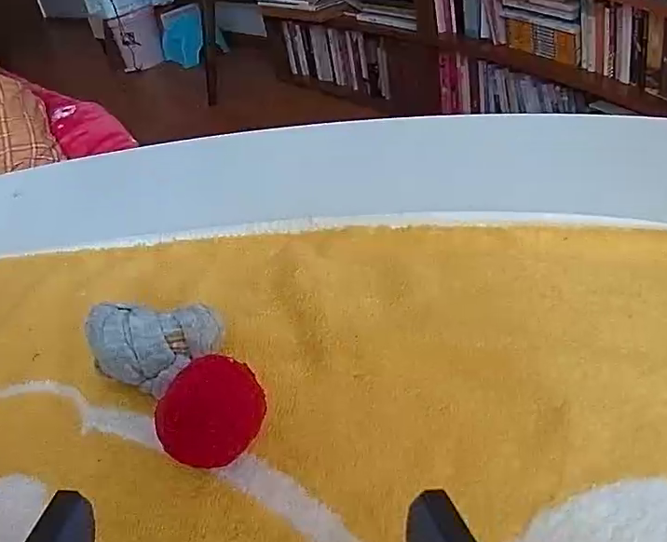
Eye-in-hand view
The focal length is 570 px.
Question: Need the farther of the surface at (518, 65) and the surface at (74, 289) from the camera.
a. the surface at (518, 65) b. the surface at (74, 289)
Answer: a.

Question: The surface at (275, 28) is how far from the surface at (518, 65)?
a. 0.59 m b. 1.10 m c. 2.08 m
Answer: b.

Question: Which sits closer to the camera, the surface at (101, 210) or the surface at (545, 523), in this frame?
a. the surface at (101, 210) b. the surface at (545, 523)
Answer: b.

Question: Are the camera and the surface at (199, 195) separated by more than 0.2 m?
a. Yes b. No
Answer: a.

